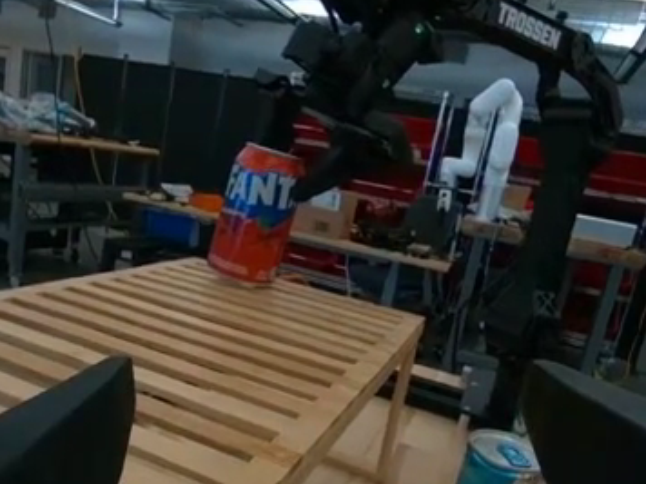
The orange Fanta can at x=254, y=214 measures 6.4 cm across.
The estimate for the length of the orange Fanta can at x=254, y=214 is 12.0 cm.
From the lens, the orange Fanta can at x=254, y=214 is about 52.0 cm away.
